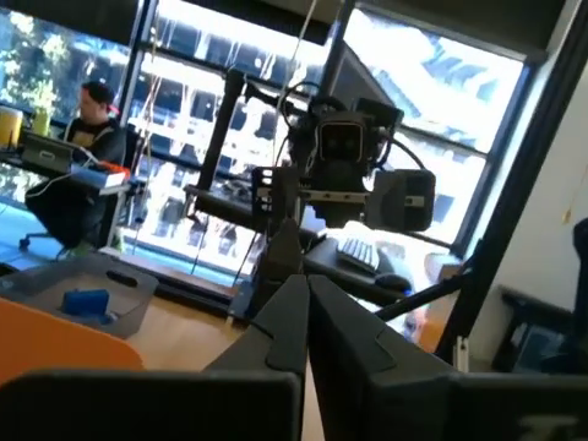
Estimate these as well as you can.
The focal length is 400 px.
Looking at the spot at pixel x=162, y=195 and the spot at pixel x=232, y=80, the camera sits closer to the spot at pixel x=232, y=80.
The spot at pixel x=27, y=34 lies at roughly 3.30 metres from the camera.
The distance from the camera to the spot at pixel x=189, y=173 comes out to 3.49 metres.
From where the picture was taken, the spot at pixel x=523, y=314 is about 3.38 metres away.
The distance from the camera to the spot at pixel x=441, y=218 is 3.77 metres.
As the crow flies, the spot at pixel x=523, y=314 to the spot at pixel x=232, y=80 is 3.24 metres.
From the viewpoint of this photo, the spot at pixel x=59, y=50 is 3.32 metres away.
